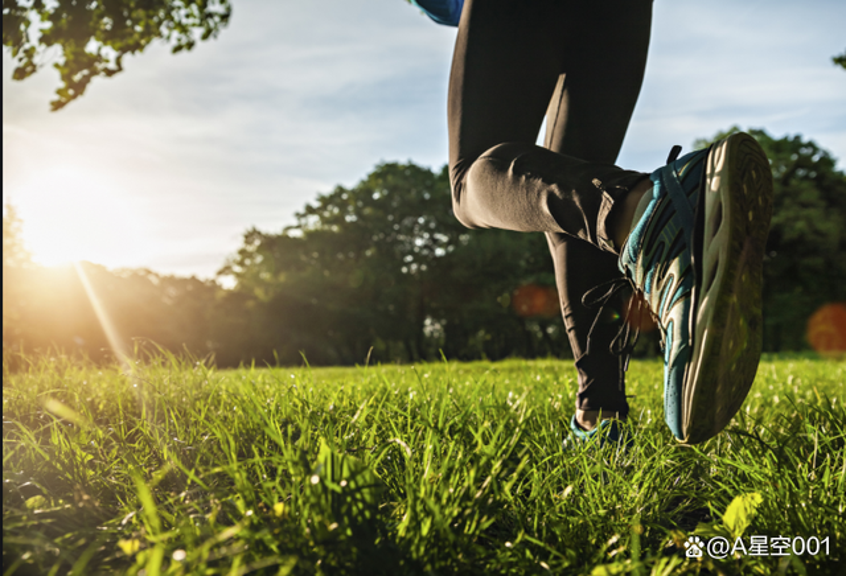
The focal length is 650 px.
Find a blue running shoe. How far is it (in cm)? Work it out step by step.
Pixel: (705, 279)
Endpoints: (694, 443), (710, 147)
Size in the image = √((710 − 694)² + (443 − 147)²) = 296 px
Real size ≈ 26.5 cm
Depth = focal length × real size ÷ size in the image = 650 × 26.5 ÷ 296 = 58.2 cm
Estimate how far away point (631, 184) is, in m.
0.625
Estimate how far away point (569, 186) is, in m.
0.637
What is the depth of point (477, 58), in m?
0.746
